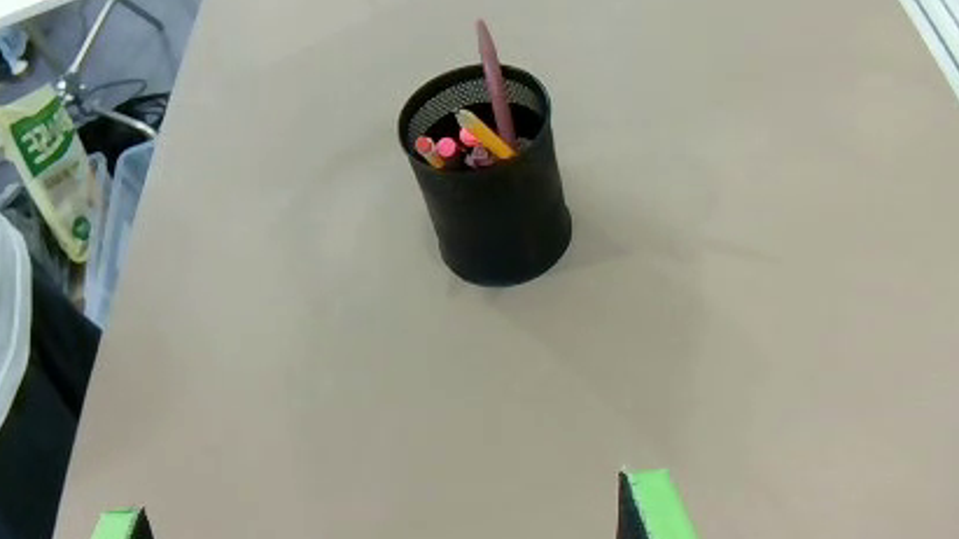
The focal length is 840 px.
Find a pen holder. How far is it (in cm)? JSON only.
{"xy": [502, 225], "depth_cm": 44.6}
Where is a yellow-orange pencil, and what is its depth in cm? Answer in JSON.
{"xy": [472, 124], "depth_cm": 41.5}
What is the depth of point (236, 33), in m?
0.732
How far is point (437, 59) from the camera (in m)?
0.630
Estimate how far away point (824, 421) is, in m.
0.383
